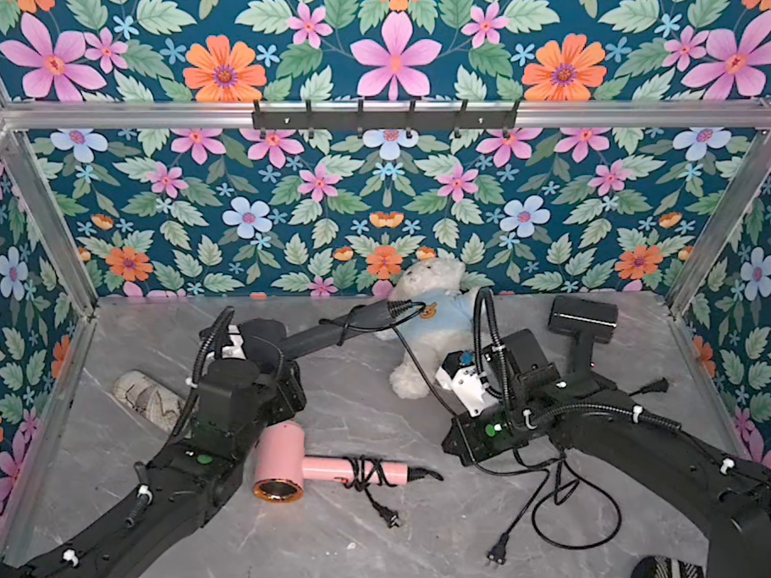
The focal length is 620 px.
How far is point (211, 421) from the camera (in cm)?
65.8
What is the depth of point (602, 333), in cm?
112.2
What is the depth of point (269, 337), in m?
0.86
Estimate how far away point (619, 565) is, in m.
0.89
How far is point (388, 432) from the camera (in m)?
1.03
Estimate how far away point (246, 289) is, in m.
1.25
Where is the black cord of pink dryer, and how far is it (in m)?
(368, 470), 0.939 m
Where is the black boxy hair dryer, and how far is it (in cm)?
(590, 322), 112.2 cm
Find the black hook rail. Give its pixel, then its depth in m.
(407, 120), 0.940 m
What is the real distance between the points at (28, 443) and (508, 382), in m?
0.83
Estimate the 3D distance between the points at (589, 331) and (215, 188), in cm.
70.9
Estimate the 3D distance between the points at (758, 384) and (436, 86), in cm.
72.8
